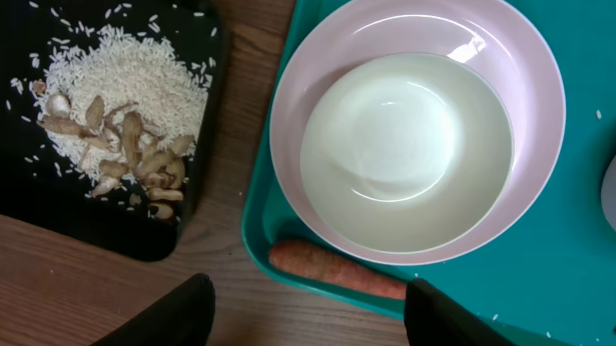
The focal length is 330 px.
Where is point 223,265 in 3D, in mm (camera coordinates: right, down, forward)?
(-73, 80, 280)

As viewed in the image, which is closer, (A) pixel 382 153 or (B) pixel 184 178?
(A) pixel 382 153

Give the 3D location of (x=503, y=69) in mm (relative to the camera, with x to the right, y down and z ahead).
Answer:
(120, -64, 198)

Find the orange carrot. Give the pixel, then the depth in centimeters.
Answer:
(334, 273), 24.2 centimeters

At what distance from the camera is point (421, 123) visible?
0.220 meters

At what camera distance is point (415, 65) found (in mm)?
196

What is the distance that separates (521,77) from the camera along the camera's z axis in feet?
0.645

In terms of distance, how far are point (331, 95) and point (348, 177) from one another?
0.062 m

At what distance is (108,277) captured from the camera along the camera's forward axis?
29.5cm

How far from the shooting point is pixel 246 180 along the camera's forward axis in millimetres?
255

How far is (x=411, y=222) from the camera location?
22.6 centimetres

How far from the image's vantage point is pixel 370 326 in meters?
0.286

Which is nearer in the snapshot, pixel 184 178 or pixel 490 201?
pixel 490 201

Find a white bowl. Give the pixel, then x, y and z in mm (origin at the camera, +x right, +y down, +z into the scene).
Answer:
[410, 145], at (71, -19, 226)

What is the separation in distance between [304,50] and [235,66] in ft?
0.187

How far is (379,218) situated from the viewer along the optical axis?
23.4 cm

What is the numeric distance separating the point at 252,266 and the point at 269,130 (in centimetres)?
12.6

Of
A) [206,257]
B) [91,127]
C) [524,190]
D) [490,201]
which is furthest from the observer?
[206,257]

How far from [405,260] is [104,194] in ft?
0.797
